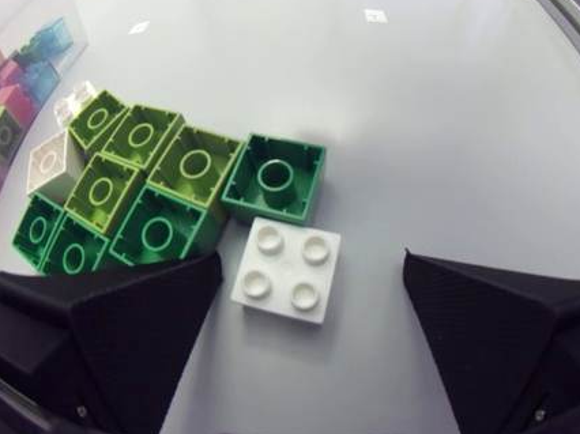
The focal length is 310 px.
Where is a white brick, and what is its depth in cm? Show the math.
Location: (287, 271)
Edge pixels: (242, 258), (332, 280)
Apparent size = √((332 − 242)² + (280 − 258)²) = 93 px
Real size ≈ 3.1 cm
Depth = focal length × real size / apparent size = 310 × 3.1 / 93 = 10.3 cm
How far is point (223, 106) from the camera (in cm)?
15.9
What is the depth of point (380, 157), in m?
0.142
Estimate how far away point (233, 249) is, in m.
0.121
